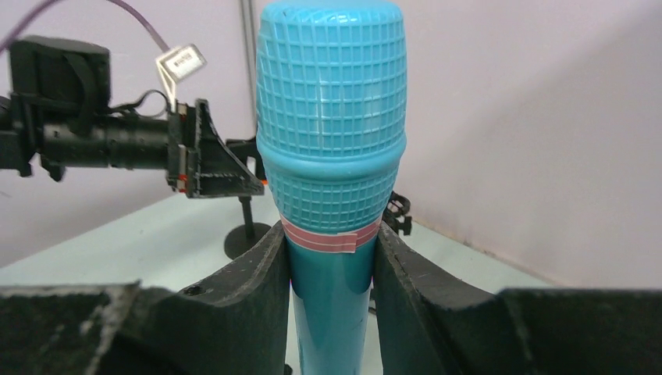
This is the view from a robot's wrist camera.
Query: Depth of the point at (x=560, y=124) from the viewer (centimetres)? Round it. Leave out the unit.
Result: 53
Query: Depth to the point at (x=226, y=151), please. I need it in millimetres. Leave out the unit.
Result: 355
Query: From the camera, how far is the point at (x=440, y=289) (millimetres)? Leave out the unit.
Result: 75
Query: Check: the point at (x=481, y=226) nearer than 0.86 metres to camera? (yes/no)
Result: Yes
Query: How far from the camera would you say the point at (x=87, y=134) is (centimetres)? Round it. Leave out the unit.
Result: 32
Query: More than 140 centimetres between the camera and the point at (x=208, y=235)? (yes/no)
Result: No
